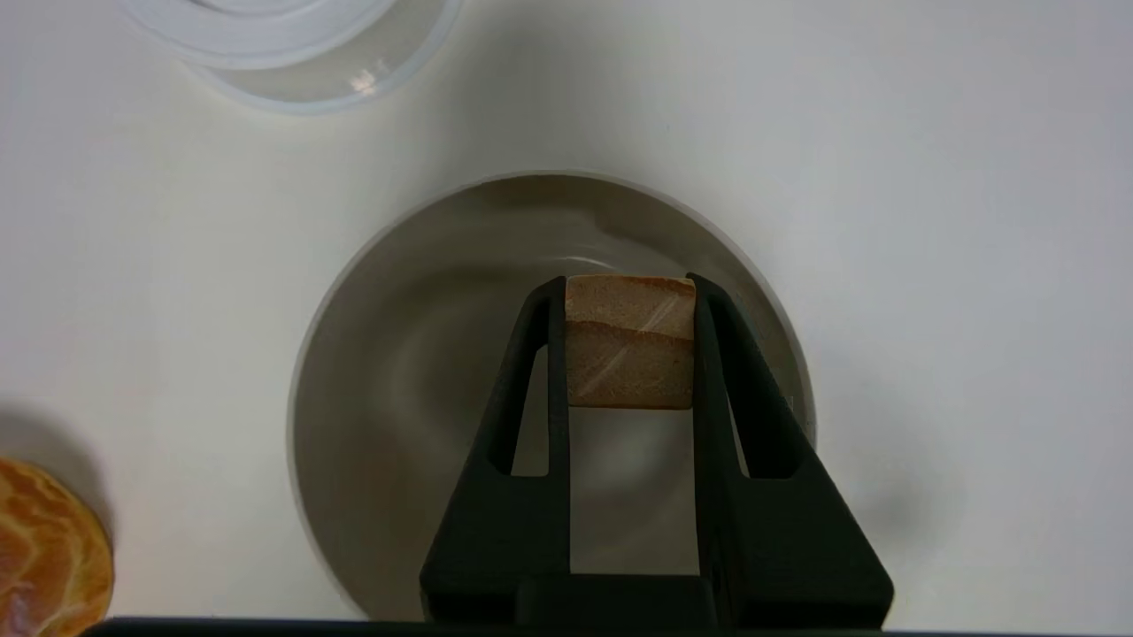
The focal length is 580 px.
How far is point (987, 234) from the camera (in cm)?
19.8
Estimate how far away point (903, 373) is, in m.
0.192
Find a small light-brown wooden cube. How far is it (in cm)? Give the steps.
Pixel: (628, 341)
Opposite edges: (628, 408), (631, 276)
Size in pixels = √((631 - 628)² + (408 - 276)²) = 132 px
Physical size ≈ 2.8 cm
Distance from the camera = focal length × physical size / size in pixels = 580 × 2.8 / 132 = 12.3 cm
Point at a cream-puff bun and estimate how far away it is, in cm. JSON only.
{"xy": [49, 553], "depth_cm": 15.3}
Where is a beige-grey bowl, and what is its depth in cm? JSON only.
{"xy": [380, 354], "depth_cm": 16.0}
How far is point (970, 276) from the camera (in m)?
0.196
